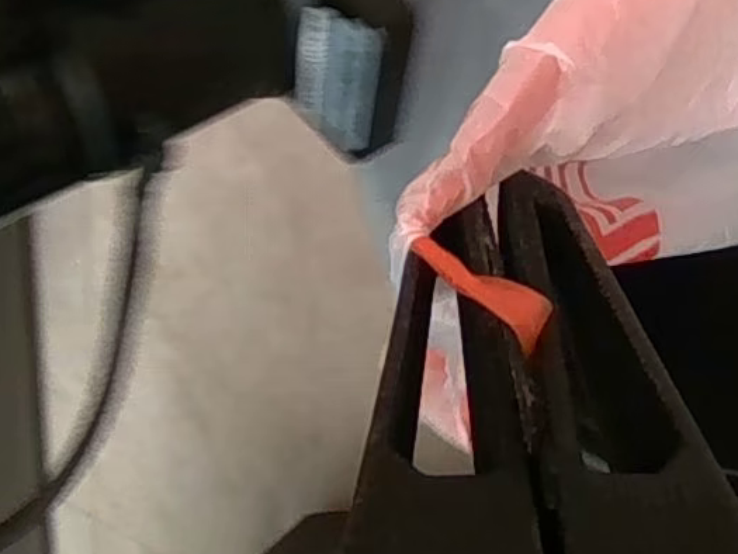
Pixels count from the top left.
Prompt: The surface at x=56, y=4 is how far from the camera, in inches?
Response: Somewhere near 8.5in.

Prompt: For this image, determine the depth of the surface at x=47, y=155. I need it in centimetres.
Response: Maybe 22.5cm.

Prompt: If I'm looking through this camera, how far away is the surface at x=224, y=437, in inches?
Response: Depth: 32.6in.

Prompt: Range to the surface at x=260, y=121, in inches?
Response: I'd estimate 26.5in.

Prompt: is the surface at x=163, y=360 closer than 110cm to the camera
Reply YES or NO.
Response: YES

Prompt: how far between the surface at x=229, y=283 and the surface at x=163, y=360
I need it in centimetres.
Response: ~12.6cm

